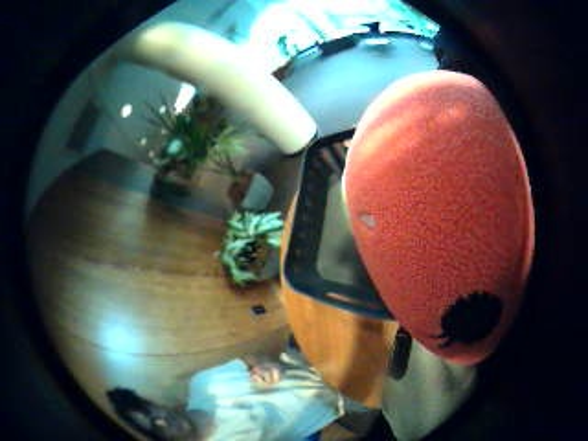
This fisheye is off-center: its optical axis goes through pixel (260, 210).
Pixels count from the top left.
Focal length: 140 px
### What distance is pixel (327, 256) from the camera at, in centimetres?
33.8 cm

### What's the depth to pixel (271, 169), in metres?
1.982 m

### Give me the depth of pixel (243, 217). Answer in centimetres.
123.3 cm

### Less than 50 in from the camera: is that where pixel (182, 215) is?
no

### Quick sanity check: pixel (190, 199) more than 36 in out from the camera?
yes

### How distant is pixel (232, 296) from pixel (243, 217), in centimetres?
65.1 cm

